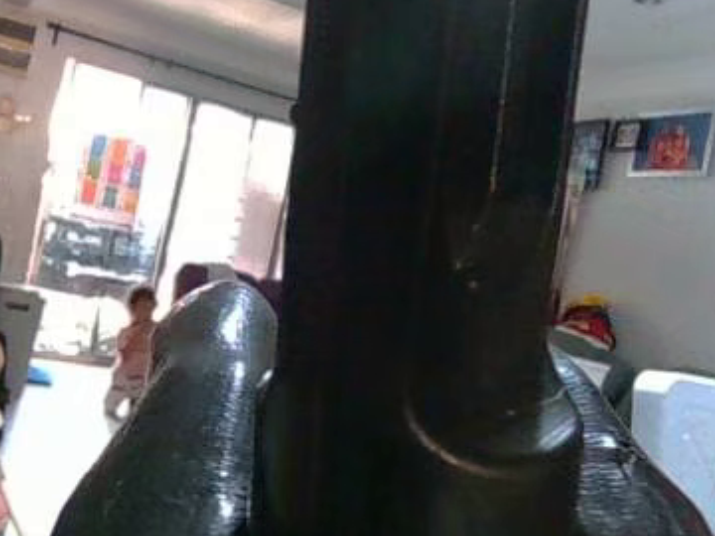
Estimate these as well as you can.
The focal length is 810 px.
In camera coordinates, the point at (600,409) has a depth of 3 inches.
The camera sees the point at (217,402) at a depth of 3 inches.
